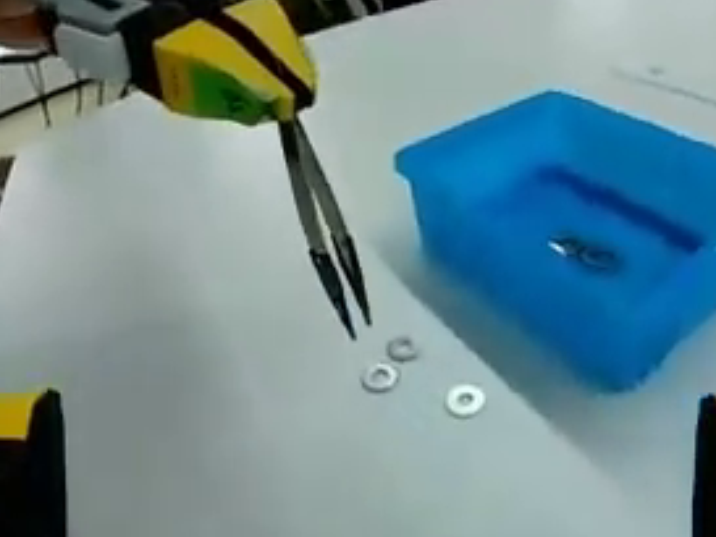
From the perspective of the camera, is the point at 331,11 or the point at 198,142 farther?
the point at 331,11

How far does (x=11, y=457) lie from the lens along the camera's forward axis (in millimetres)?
79

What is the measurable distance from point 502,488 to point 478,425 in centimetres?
3.1

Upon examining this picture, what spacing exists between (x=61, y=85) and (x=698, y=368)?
4.48 m

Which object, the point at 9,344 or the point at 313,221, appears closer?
the point at 313,221

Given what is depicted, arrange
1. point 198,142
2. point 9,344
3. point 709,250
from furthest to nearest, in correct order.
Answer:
1. point 198,142
2. point 9,344
3. point 709,250

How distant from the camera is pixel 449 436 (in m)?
0.21

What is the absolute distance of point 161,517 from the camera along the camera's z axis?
19.4cm

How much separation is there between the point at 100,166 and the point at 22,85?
4.21 meters

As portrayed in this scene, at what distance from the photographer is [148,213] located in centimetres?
40.0

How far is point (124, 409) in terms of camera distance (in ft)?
0.80

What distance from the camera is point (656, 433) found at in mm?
180

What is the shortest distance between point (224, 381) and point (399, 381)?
81mm

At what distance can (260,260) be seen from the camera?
324 millimetres

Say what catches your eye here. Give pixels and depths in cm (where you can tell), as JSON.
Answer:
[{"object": "washers", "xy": [384, 375], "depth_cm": 23.7}, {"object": "container", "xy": [701, 203], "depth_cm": 24.0}, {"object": "tweezers", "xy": [323, 223]}]

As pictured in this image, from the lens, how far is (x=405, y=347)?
9.77 inches

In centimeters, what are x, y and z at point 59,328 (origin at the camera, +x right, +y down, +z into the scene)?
(-18.1, 4.4, 30.3)

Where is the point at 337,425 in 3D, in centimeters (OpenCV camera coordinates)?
(-0.9, 6.5, 22.1)
